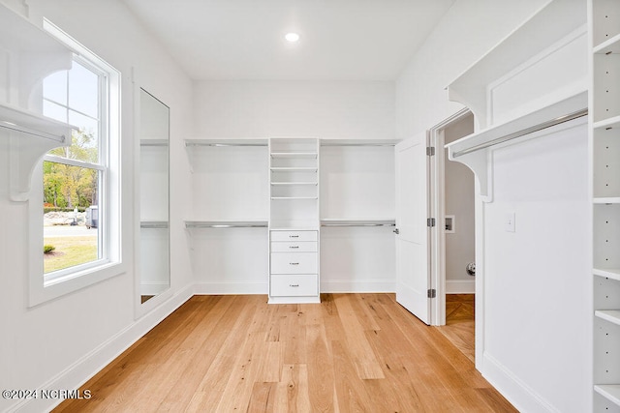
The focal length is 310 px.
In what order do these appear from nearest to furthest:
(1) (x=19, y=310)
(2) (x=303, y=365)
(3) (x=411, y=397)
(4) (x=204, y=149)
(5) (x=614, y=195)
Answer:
(5) (x=614, y=195), (1) (x=19, y=310), (3) (x=411, y=397), (2) (x=303, y=365), (4) (x=204, y=149)

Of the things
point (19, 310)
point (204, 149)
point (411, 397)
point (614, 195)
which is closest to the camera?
point (614, 195)

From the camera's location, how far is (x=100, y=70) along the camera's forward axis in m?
2.26

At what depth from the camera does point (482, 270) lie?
2.06 metres

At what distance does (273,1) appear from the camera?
7.95ft

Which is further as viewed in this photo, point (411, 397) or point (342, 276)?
point (342, 276)

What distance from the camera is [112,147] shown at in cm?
235

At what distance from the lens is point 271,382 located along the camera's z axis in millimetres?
1977

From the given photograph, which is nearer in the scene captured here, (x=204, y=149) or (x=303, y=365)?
(x=303, y=365)

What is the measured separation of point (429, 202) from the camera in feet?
9.79

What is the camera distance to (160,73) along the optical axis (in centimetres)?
307

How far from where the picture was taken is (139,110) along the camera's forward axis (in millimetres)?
2662

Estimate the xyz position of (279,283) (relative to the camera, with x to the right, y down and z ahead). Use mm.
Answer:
(-359, 911, 3588)

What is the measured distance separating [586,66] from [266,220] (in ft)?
10.1

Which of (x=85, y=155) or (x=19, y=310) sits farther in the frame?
(x=85, y=155)

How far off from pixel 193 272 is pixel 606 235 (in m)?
3.94

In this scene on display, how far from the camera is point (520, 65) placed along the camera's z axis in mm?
1665

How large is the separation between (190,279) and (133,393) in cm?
205

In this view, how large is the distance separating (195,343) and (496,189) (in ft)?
8.36

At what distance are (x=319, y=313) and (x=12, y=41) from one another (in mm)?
3027

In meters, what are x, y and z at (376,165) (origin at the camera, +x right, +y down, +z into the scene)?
(0.88, -0.54, 4.06)

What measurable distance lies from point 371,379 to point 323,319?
1103mm

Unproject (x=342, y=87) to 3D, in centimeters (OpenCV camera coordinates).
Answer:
(42, -156, 400)
